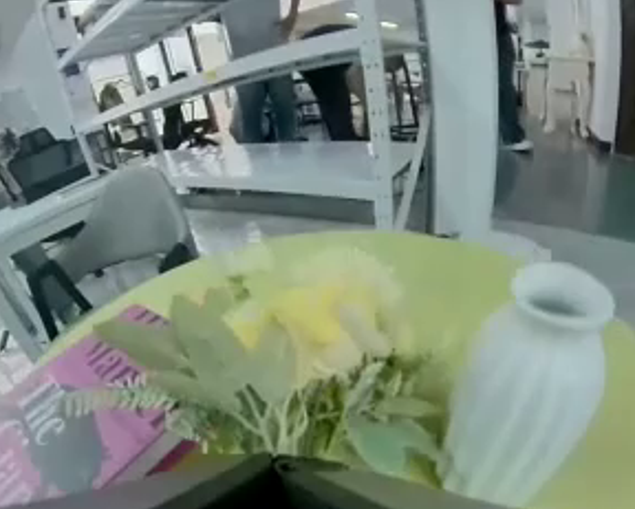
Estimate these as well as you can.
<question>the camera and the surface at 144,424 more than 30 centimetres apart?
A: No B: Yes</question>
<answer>A</answer>
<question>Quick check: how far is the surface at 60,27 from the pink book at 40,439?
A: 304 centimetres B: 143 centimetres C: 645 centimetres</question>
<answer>C</answer>
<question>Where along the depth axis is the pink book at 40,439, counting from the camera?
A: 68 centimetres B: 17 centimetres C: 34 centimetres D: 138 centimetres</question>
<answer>B</answer>
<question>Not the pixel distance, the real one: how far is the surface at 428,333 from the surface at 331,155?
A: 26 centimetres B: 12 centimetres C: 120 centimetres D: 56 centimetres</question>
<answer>C</answer>
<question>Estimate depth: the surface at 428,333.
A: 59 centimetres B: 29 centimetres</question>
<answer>B</answer>
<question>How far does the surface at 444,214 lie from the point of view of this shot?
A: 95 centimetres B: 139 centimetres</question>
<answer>B</answer>
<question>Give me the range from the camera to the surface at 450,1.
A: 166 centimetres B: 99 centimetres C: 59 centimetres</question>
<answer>B</answer>
